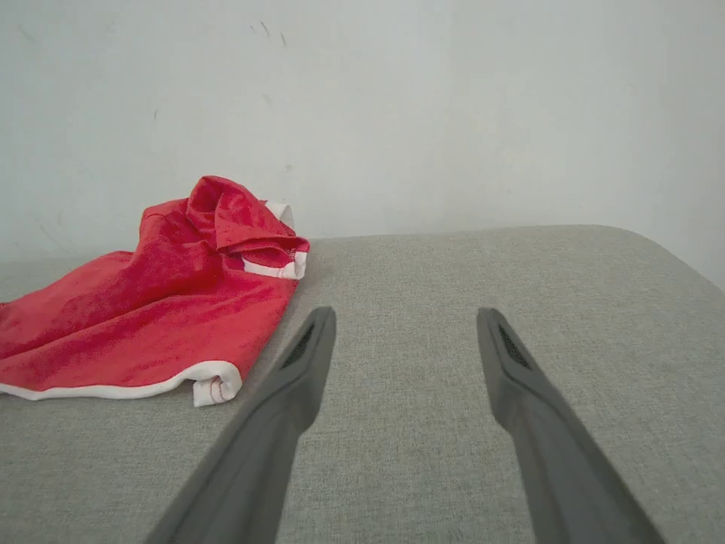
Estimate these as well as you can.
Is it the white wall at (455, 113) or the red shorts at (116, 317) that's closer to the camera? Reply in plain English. Of the white wall at (455, 113) and the red shorts at (116, 317), nearest the camera position is the red shorts.
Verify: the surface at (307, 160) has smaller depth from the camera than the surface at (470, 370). No
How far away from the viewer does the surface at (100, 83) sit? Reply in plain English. The image puts the surface at (100, 83) at a depth of 50.5 centimetres.
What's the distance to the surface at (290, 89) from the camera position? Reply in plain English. The camera depth at the surface at (290, 89) is 48.9 centimetres.
